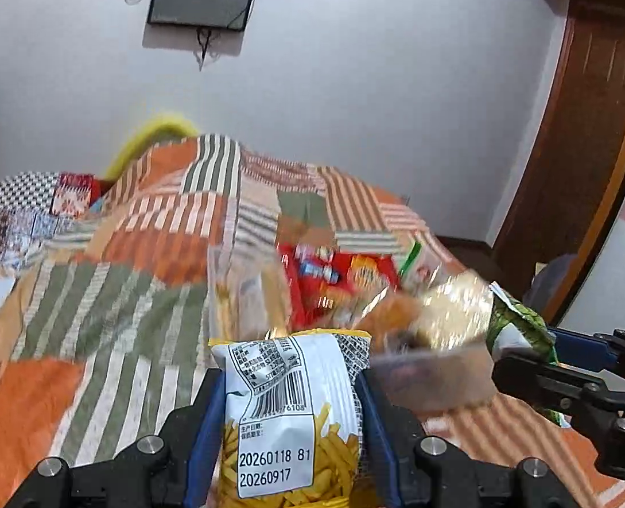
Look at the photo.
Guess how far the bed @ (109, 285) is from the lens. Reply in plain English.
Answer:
Measured from the camera, the bed @ (109, 285) is 29.7 centimetres away.
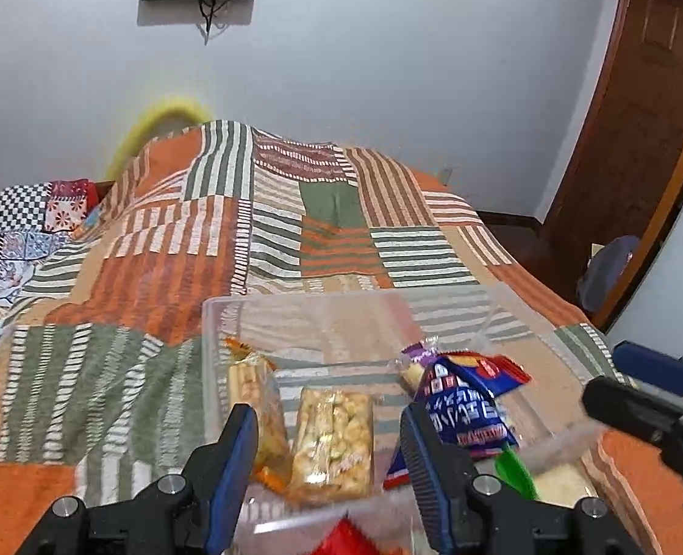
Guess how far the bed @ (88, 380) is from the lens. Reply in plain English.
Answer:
Measured from the camera, the bed @ (88, 380) is 21.9 centimetres away.
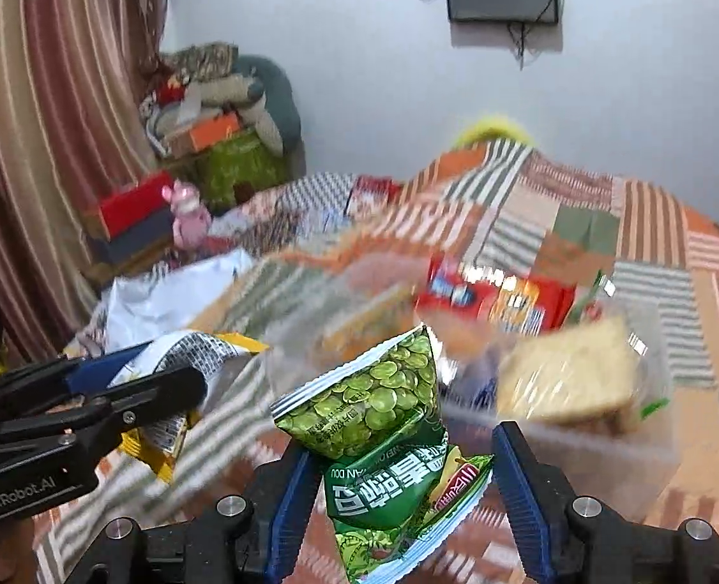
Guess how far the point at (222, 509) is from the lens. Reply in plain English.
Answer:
Measured from the camera, the point at (222, 509) is 7.2 centimetres away.
